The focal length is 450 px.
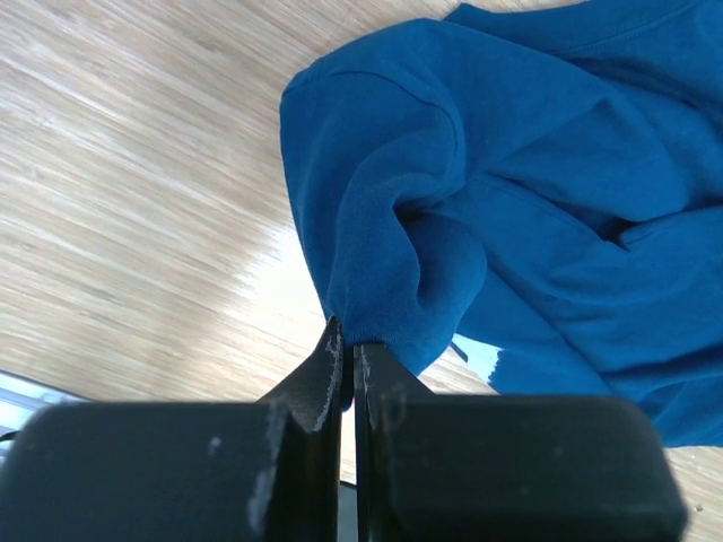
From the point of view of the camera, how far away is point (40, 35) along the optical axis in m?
0.225

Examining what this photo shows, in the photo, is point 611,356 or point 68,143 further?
point 611,356

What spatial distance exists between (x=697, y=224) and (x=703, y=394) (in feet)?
0.514

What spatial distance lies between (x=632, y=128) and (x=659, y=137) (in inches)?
1.12

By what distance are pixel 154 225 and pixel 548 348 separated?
0.902ft

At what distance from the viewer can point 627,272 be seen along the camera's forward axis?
0.302 metres

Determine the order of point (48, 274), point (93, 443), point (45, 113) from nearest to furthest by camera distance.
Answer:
1. point (93, 443)
2. point (45, 113)
3. point (48, 274)

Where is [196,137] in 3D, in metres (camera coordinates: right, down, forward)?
(-0.096, -0.078, 0.253)

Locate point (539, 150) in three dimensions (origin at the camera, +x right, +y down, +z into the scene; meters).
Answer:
(0.107, -0.074, 0.266)

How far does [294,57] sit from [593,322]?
26.5cm

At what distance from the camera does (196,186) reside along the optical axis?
0.862 feet

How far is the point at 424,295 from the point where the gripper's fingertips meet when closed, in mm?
27

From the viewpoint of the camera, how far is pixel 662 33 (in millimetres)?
256

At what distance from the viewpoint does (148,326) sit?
29.0 cm

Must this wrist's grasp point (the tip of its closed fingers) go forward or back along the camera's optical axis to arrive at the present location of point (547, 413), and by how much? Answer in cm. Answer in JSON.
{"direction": "back", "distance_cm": 11.5}

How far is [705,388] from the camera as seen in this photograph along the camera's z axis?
0.359 metres

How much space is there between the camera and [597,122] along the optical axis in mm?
265

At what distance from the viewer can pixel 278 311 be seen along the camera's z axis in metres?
0.299

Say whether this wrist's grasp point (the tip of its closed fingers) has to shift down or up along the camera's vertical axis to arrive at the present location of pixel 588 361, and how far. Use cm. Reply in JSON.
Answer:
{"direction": "down", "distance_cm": 4.8}

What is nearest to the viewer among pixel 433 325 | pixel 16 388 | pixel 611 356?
pixel 433 325

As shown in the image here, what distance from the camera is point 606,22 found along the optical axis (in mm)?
254

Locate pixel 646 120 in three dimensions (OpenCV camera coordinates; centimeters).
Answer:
(17.7, -9.5, 27.3)

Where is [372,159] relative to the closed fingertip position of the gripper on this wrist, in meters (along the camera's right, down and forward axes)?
(0.007, -0.067, 0.042)

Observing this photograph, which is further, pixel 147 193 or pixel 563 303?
pixel 563 303

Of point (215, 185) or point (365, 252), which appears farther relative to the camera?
point (215, 185)

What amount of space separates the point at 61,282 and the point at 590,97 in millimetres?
335

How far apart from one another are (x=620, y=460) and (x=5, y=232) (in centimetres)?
32.2
